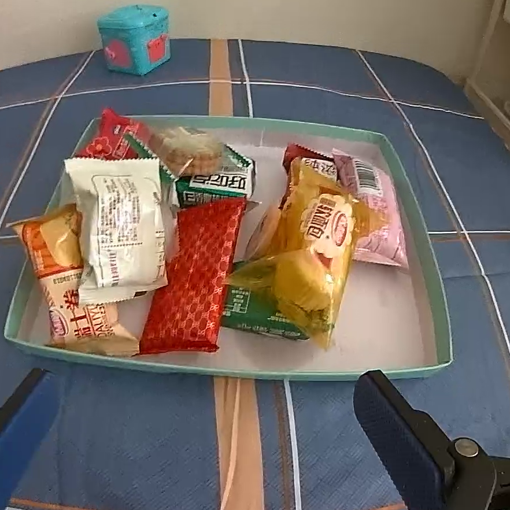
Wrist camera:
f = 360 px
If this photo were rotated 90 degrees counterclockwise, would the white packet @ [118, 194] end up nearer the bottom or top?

bottom

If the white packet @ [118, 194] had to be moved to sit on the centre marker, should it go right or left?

right

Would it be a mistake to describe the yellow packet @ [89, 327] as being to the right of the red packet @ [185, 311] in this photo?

yes

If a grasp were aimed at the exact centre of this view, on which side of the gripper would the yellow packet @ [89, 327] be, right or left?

left

